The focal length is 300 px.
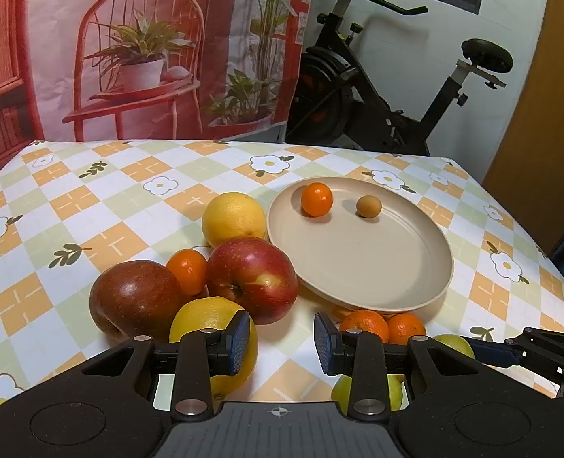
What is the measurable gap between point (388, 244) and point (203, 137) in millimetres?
896

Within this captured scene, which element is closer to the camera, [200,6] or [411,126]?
[200,6]

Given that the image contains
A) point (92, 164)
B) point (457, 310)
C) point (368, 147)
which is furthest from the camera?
point (368, 147)

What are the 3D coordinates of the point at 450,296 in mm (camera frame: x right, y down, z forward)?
(174, 67, 273)

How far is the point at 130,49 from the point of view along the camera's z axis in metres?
0.64

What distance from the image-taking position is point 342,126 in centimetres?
132.0

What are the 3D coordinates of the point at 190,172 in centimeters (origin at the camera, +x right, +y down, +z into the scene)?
(-12.0, -7.4, 38.1)

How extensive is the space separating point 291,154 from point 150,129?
1.972 feet

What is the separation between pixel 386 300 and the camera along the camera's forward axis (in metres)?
0.26

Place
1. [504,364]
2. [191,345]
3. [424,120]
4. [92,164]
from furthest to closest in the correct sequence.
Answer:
[424,120]
[92,164]
[504,364]
[191,345]

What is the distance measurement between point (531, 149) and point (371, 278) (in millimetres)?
727

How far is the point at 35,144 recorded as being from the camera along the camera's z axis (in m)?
0.42

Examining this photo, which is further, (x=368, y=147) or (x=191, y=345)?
(x=368, y=147)

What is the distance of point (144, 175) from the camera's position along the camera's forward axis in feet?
1.20

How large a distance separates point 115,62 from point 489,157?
1500 mm

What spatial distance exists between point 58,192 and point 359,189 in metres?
0.39

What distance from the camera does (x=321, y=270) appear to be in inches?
10.77

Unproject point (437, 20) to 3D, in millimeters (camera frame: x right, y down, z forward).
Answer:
(707, -971, 1006)

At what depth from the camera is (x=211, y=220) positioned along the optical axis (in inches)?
9.83

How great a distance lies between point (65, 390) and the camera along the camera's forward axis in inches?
2.10

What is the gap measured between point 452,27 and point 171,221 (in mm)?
1432

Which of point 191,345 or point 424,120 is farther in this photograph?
point 424,120

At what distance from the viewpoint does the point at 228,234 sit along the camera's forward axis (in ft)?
0.80
